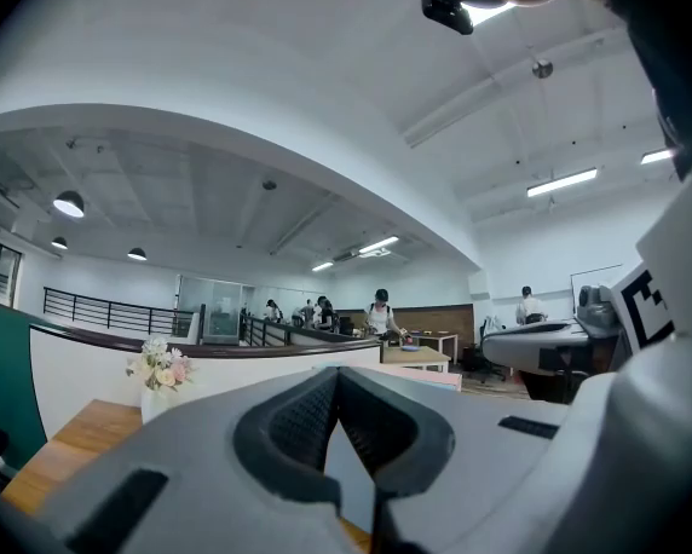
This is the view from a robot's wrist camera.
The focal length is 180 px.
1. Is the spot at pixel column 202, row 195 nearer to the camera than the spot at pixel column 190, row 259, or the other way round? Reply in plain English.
Out of the spot at pixel column 190, row 259 and the spot at pixel column 202, row 195, closest to the camera is the spot at pixel column 202, row 195.
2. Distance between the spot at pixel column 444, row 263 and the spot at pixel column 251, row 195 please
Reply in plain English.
Straight-line distance, the spot at pixel column 444, row 263 to the spot at pixel column 251, row 195: 4.74 metres.
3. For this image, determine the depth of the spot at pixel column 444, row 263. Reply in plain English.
The z-distance from the camera to the spot at pixel column 444, row 263 is 4.34 metres.
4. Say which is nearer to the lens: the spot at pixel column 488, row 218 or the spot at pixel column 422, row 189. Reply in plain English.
When the spot at pixel column 488, row 218 and the spot at pixel column 422, row 189 are compared by distance to the camera, the closer is the spot at pixel column 422, row 189.
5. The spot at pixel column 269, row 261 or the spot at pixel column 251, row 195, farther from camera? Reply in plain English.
From the camera's viewpoint, the farther of the spot at pixel column 269, row 261 and the spot at pixel column 251, row 195 is the spot at pixel column 269, row 261.
